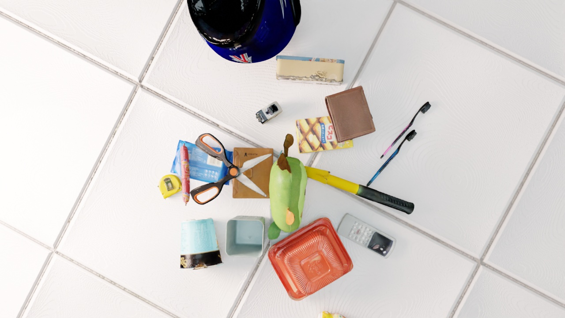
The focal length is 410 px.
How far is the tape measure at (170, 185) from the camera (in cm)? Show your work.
Opposite edges: (159, 190), (180, 179)
True size ≈ 6.1 cm
Size in the image = √((180 − 159)² + (190 − 179)²) = 24 px
Distance from the camera = focal length × true size / size in the image = 410 × 6.1 / 24 = 104.2 cm
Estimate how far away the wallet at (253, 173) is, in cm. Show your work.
Opposite edges: (252, 147), (252, 198)
True size ≈ 12.8 cm
Size in the image = 198 − 147 = 51 px
Distance from the camera = focal length × true size / size in the image = 410 × 12.8 / 51 = 102.9 cm
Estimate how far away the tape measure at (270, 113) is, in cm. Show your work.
Opposite edges: (257, 119), (280, 105)
True size ≈ 6.7 cm
Size in the image = √((280 − 257)² + (119 − 105)²) = 27 px
Distance from the camera = focal length × true size / size in the image = 410 × 6.7 / 27 = 101.7 cm
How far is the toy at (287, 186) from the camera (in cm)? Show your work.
Opposite edges: (288, 133), (286, 233)
True size ≈ 23.3 cm
Size in the image = √((288 − 286)² + (233 − 133)²) = 100 px
Distance from the camera = focal length × true size / size in the image = 410 × 23.3 / 100 = 95.5 cm
